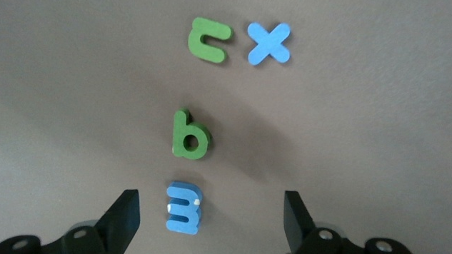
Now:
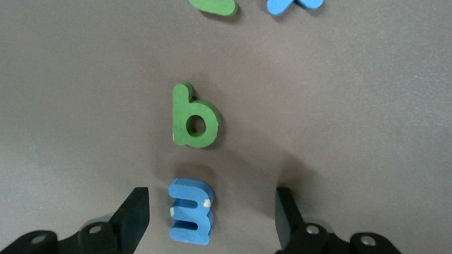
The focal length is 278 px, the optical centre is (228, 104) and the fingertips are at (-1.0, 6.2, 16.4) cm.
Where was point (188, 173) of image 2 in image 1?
[183, 177]
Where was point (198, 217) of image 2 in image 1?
[189, 212]
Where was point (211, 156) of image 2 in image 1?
[202, 165]
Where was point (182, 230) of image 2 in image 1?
[176, 222]
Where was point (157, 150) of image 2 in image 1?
[159, 159]
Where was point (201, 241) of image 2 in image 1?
[191, 231]
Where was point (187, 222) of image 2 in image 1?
[180, 216]
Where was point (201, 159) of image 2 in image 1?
[194, 167]
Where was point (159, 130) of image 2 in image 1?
[161, 144]
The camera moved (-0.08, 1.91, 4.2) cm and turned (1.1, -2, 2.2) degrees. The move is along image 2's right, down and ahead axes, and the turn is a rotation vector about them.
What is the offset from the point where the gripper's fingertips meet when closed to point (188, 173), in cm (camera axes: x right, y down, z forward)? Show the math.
Same point in image 1: (183, 177)
Lens distortion: small, but there's too little parallax to triangulate reliably
Estimated depth ≈ 15.6 cm
Right of the camera = (x - centre x) · depth / focal length = (188 - 228) · 15.6 / 278 = -2.2 cm
Down from the camera = (y - centre y) · depth / focal length = (173 - 104) · 15.6 / 278 = 3.9 cm
From the fingertips = (right, down, depth) - fingertips = (-2.2, 3.9, 15.6) - (-1.0, 6.2, 16.4) = (-1.2, -2.3, -0.8) cm
Would closing now pinch that exact spot? no
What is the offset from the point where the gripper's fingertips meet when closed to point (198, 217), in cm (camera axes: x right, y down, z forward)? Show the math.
Same point in image 1: (189, 212)
Lens distortion: small
With the camera's turn undone = (189, 212) rotated by (-1.1, 2, -2.2) degrees = (203, 219)
Shift in x = 203 - 198 = 5 px, too small to triangulate
Estimated depth ≈ 15.3 cm
Right of the camera = (x - centre x) · depth / focal length = (198 - 228) · 15.3 / 278 = -1.7 cm
Down from the camera = (y - centre y) · depth / focal length = (217 - 104) · 15.3 / 278 = 6.2 cm
From the fingertips = (right, down, depth) - fingertips = (-1.7, 6.2, 15.3) - (-1.0, 6.2, 16.4) = (-0.7, 0.0, -1.1) cm
Would closing now pinch that exact spot? yes
